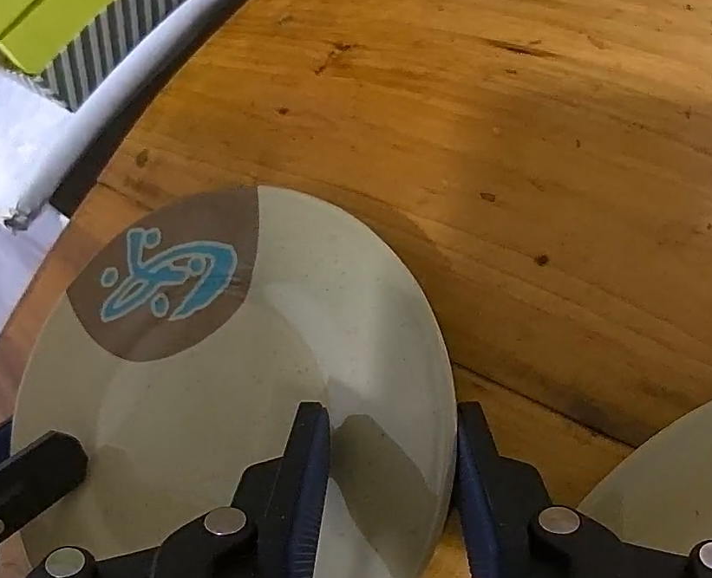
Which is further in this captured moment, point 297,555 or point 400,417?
point 400,417

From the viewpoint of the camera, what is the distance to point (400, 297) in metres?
0.126

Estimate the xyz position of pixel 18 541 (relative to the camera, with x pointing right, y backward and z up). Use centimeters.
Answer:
(-13.7, -16.6, -10.2)

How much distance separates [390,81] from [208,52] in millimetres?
118

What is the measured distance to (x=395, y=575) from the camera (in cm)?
10.1

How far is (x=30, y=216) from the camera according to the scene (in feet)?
0.942

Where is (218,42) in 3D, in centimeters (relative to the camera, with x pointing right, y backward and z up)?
(-7.4, -25.6, 13.1)

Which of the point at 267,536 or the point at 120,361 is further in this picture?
the point at 120,361

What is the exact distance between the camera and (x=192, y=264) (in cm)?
16.1

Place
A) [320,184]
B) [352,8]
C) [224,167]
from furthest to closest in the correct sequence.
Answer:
[352,8] > [224,167] > [320,184]

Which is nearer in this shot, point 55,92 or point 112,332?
point 112,332

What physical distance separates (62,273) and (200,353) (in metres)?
0.115

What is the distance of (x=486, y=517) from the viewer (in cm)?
8.1

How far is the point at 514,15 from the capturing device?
0.190m

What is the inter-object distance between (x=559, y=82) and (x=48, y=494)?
0.702ft

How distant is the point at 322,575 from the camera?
109 millimetres

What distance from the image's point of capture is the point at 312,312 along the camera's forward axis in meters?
0.140

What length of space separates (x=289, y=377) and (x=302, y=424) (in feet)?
0.093

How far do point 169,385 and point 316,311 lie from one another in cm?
5.3

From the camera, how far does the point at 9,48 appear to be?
0.889 ft

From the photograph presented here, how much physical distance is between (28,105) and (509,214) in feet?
1.210

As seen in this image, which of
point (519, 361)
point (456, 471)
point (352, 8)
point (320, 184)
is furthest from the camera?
point (352, 8)

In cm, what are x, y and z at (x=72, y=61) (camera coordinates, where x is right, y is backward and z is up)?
(-17.6, -27.3, 13.8)
